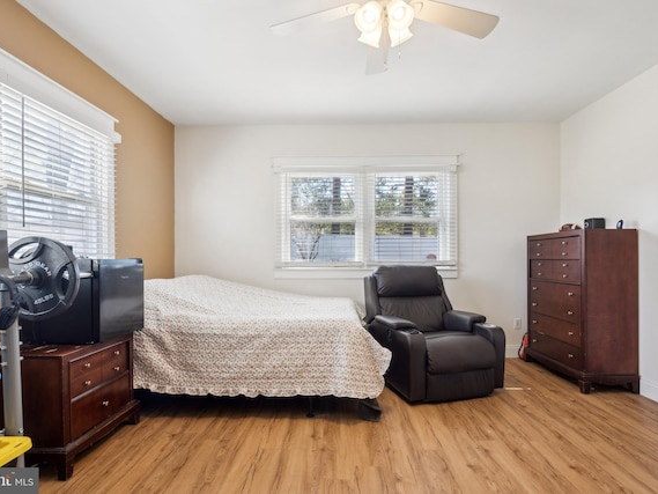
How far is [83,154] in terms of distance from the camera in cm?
281

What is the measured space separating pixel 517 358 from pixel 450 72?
9.69ft

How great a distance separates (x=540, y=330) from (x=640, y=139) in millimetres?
1832

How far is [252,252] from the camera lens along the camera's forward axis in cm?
423

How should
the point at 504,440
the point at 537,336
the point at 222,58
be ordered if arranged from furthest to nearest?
the point at 537,336 → the point at 222,58 → the point at 504,440

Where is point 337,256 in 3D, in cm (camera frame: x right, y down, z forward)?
(9, 10, 425)

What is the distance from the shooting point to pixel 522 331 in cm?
421

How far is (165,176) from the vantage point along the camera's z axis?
4.06m

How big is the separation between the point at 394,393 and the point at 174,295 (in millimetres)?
1873

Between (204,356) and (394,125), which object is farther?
(394,125)

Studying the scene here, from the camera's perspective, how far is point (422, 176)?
4256 millimetres

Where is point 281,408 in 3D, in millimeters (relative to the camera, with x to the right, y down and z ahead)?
(-341, 1164, 2828)

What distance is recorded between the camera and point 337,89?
11.0 feet

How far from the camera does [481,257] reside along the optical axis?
4213mm

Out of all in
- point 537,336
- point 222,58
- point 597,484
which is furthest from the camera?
point 537,336

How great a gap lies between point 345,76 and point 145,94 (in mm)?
1765

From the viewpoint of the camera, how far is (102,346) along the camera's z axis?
222 cm

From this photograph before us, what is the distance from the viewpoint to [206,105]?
370 centimetres

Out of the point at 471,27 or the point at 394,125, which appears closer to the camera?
the point at 471,27

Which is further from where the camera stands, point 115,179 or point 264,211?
point 264,211

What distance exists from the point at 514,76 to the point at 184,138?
3253mm

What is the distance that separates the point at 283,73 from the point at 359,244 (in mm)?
1907

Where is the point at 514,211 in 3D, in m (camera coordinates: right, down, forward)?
(1.98, -0.38, 4.22)
